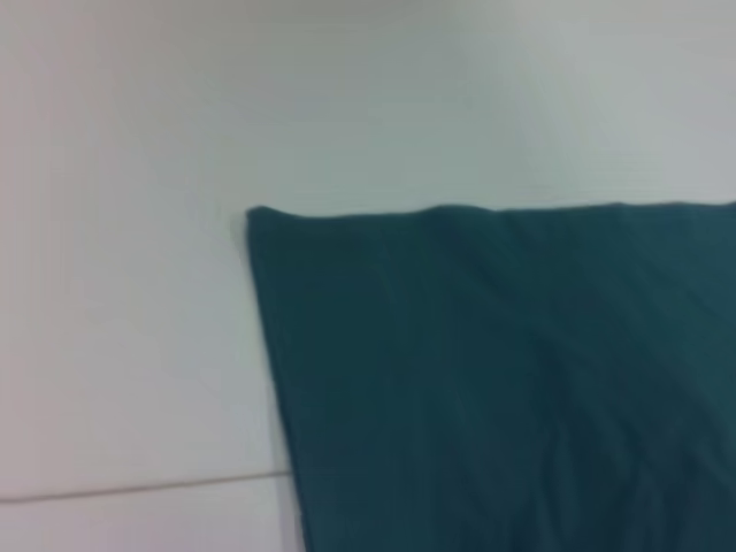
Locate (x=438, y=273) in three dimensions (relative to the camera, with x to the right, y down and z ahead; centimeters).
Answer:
(4.8, -0.5, 42.4)

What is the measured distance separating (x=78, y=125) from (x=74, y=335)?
18.3 centimetres

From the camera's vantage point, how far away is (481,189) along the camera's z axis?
1.619ft

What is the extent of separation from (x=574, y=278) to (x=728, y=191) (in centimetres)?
18.8

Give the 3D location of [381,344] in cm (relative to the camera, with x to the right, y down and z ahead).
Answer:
(1.1, 3.4, 37.8)

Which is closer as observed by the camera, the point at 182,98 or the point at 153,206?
the point at 153,206

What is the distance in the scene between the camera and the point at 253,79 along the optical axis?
0.549m

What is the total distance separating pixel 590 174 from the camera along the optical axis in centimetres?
52.6

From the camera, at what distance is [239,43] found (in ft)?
1.926

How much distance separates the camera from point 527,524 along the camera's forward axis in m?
0.316

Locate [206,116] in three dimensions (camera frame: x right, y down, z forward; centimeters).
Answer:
(-11.0, -11.8, 50.5)

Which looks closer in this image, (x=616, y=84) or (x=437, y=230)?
(x=437, y=230)

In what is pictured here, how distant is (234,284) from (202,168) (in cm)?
10.8

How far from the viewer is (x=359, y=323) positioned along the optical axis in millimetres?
386

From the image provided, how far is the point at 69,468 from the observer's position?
11.98 inches

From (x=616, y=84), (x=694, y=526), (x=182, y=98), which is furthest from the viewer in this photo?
(x=616, y=84)

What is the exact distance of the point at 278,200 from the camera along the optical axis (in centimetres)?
45.1

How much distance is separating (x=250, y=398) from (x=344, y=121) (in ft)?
0.856

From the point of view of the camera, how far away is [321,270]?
16.11 inches

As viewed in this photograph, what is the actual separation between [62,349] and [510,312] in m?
0.242

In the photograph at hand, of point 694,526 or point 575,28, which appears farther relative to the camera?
point 575,28

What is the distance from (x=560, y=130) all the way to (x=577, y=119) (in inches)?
1.14

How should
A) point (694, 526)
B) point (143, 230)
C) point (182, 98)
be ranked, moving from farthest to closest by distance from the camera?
point (182, 98)
point (143, 230)
point (694, 526)
